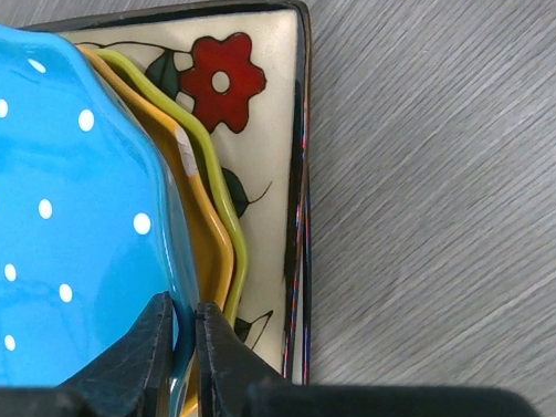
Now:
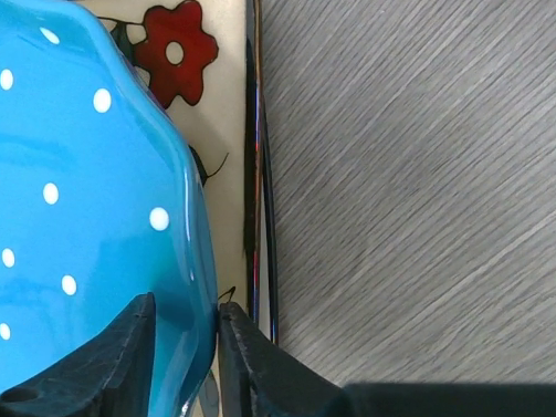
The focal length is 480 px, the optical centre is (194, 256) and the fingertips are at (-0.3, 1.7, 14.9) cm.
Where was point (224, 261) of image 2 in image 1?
[264, 285]
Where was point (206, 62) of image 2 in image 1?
[252, 92]
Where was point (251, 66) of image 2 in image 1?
[299, 100]
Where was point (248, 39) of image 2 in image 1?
[297, 74]
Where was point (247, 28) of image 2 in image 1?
[296, 63]
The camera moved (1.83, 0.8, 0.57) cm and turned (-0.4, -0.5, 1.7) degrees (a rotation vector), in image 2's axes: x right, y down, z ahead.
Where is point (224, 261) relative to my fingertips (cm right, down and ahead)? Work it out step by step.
In image 1: (264, 285)
Lens distortion: small
Corrected for the turn = (264, 285) rotated by (0.4, 0.5, -1.7) degrees = (269, 280)
Parallax in x = 269 - 224 = 45 px
Pixels from centre = 269 - 194 = 75 px
Depth = (focal length · move right - pixels from centre · move ahead) / parallax = (480 · 1.83 - 75 · 0.57) / 45 = (878.4 - 42.75) / 45 = 835.65 / 45 = 18.6 cm
Right of the camera = (x - centre x) · depth / focal length = (224 - 194) · 18.6 / 480 = 1.2 cm
Down from the camera = (y - centre y) · depth / focal length = (261 - 256) · 18.6 / 480 = 0.2 cm
Offset = (right, down, depth) - fingertips = (1.2, 0.2, 18.6) - (-0.3, 1.7, 14.9) = (1.5, -1.5, 3.7) cm
Between the fingers? no
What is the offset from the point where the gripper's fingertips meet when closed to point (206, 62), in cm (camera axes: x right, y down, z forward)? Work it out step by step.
In image 1: (252, 92)
Lens distortion: small
Corrected for the turn = (252, 92) rotated by (0.4, 0.5, -1.7) degrees = (251, 86)
Parallax in x = 251 - 206 = 45 px
Pixels from centre = 251 - 194 = 57 px
Depth = (focal length · move right - pixels from centre · move ahead) / parallax = (480 · 1.83 - 57 · 0.57) / 45 = (878.4 - 32.49) / 45 = 845.91 / 45 = 18.8 cm
Right of the camera = (x - centre x) · depth / focal length = (206 - 194) · 18.8 / 480 = 0.5 cm
Down from the camera = (y - centre y) · depth / focal length = (62 - 256) · 18.8 / 480 = -7.6 cm
Offset = (right, down, depth) - fingertips = (0.5, -7.6, 18.8) - (-0.3, 1.7, 14.9) = (0.8, -9.3, 3.9) cm
Between the fingers? no
